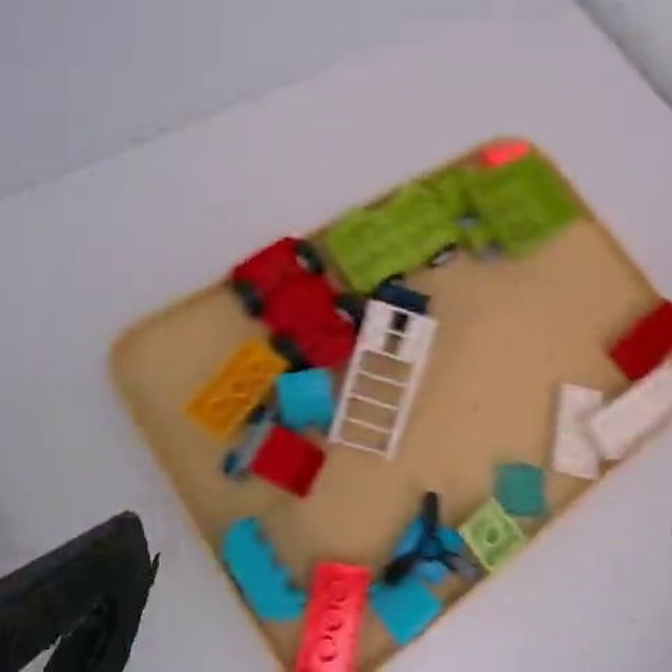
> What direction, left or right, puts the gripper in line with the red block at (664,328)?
Looks like right.
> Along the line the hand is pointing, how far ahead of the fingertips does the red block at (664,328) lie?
Something like 0.314 m.
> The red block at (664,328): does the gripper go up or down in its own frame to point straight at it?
The gripper should go down.
